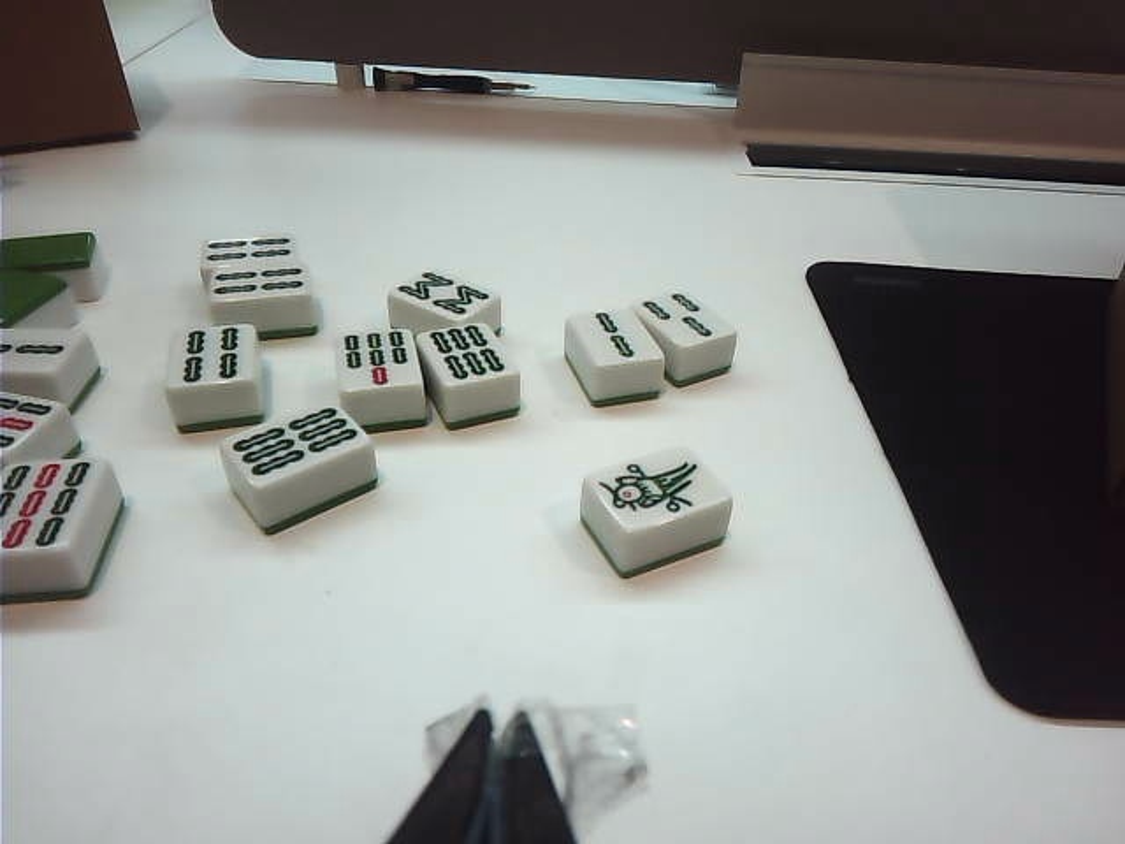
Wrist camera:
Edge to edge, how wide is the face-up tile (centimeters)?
4.9 centimetres wide.

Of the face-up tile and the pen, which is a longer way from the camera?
The pen lies farther out.

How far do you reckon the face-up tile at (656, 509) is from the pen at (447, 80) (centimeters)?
I get 55.3 centimetres.

